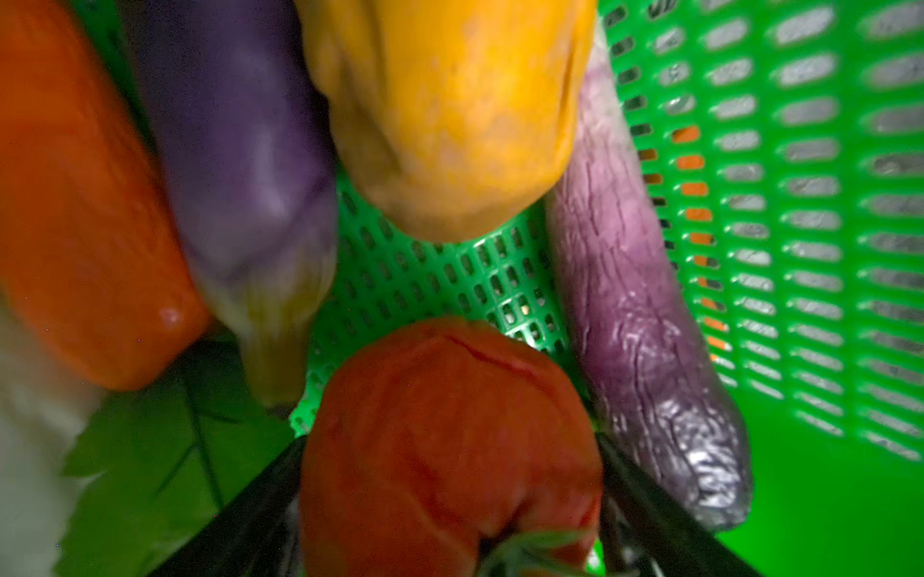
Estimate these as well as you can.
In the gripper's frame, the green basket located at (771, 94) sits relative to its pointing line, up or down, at 3 inches up.
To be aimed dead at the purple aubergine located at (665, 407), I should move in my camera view up.
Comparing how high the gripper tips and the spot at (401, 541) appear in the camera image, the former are higher.
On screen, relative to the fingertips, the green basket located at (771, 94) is higher.
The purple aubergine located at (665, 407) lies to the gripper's right.
